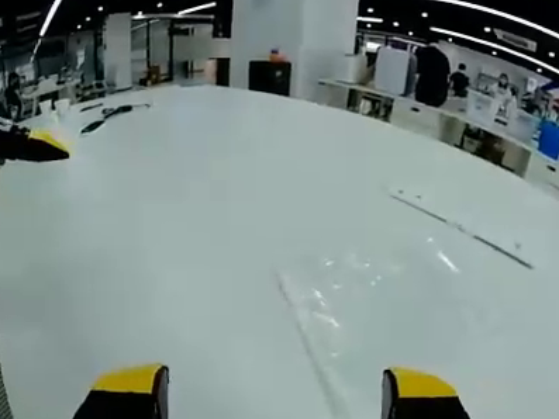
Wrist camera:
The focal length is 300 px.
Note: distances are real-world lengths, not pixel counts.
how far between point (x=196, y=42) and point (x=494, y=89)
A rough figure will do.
roughly 602 centimetres
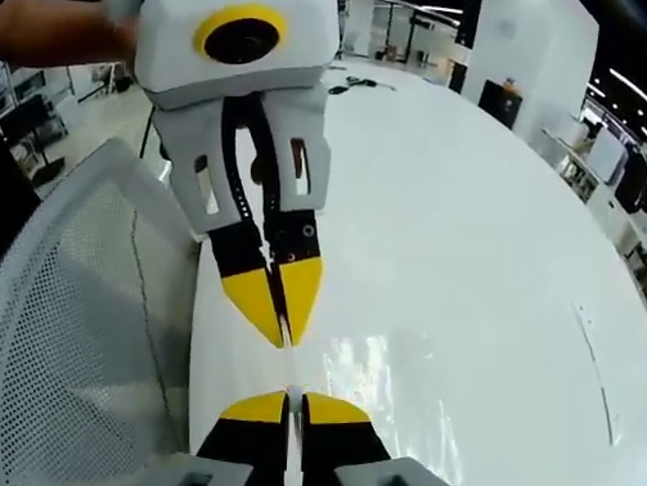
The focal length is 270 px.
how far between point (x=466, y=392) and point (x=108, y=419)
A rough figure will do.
roughly 33 centimetres
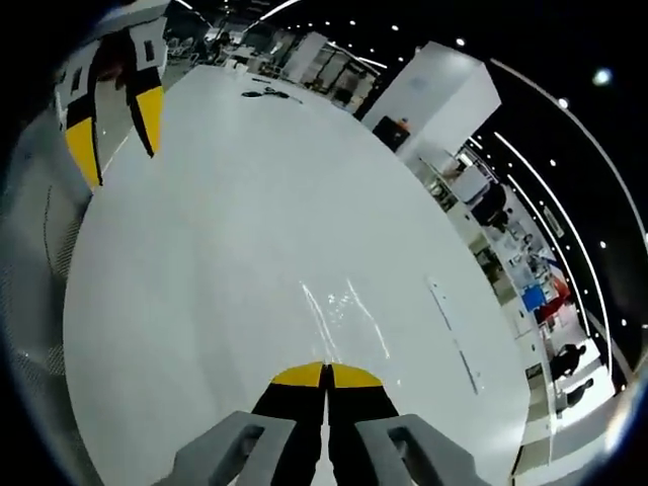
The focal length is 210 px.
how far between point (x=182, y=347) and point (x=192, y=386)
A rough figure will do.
roughly 3 centimetres
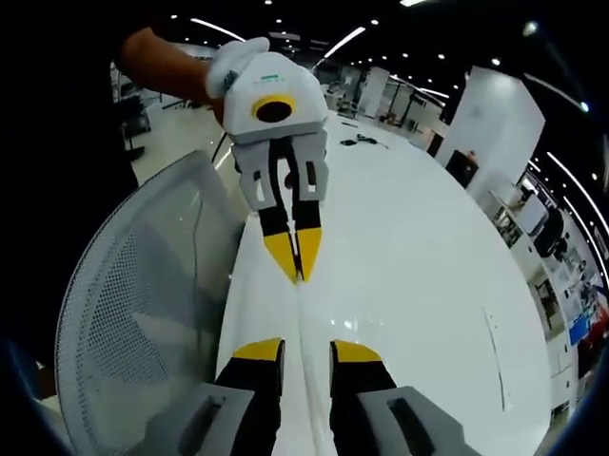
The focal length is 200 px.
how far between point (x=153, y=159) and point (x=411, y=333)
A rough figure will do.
roughly 296 centimetres
